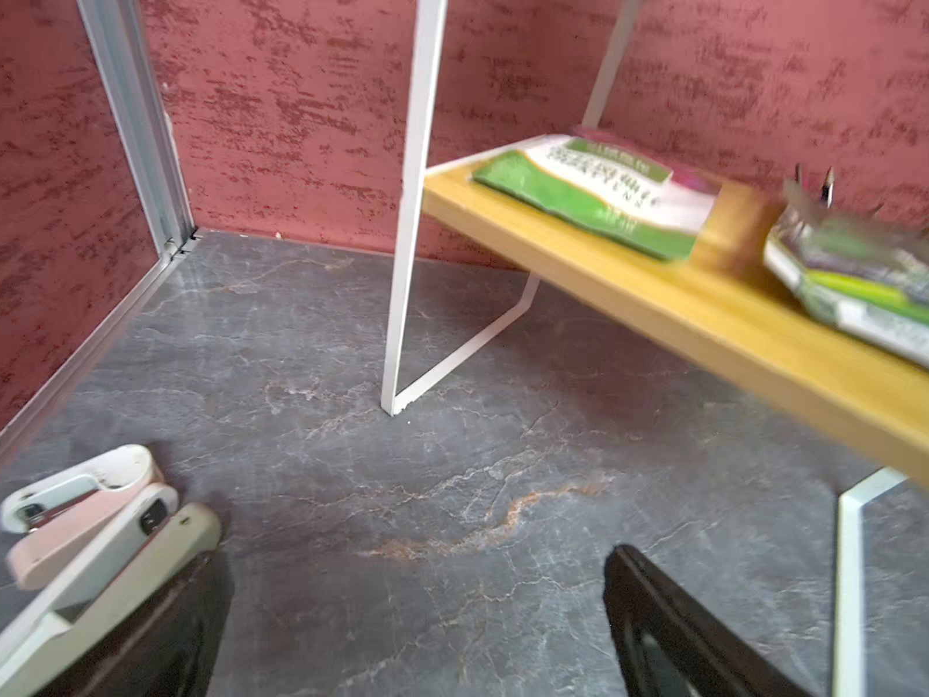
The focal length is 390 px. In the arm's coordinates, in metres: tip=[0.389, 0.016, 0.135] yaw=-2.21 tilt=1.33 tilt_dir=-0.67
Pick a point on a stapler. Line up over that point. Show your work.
Stapler: at (92, 524)
Where the gripper would land: (379, 692)
Gap right in the picture ~ -0.145 m
Gap up in the picture ~ 0.051 m
Picture right, in the arm's axes = (cos(yaw), sin(yaw)) = (cos(-2.21), sin(-2.21)) = (-0.597, -0.803)
Picture up, in the arm's axes = (-sin(yaw), cos(yaw)) = (0.803, -0.597)
Move = gap right * picture right + gap up * picture up = -0.145 * (-0.597, -0.803) + 0.051 * (0.803, -0.597) = (0.128, 0.086) m
Target = tip + move = (0.389, 0.016) + (0.128, 0.086) = (0.517, 0.102) m
Length of the move = sqrt(0.128**2 + 0.086**2) = 0.154 m
Lined up to begin with (within 0.02 m)? 0.154 >= 0.02, so no
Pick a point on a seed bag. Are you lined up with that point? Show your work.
Seed bag: at (876, 283)
Where the gripper would land: (379, 692)
Gap right in the picture ~ 0.188 m
Gap up in the picture ~ 0.100 m
Picture right, in the arm's axes = (cos(yaw), sin(yaw)) = (cos(-2.21), sin(-2.21)) = (-0.597, -0.803)
Picture up, in the arm's axes = (-sin(yaw), cos(yaw)) = (0.803, -0.597)
Move = gap right * picture right + gap up * picture up = 0.188 * (-0.597, -0.803) + 0.100 * (0.803, -0.597) = (-0.032, -0.211) m
Target = tip + move = (0.389, 0.016) + (-0.032, -0.211) = (0.357, -0.195) m
Length of the move = sqrt((-0.032)**2 + (-0.211)**2) = 0.213 m
Lined up (within 0.02 m)? 0.213 >= 0.02, so no
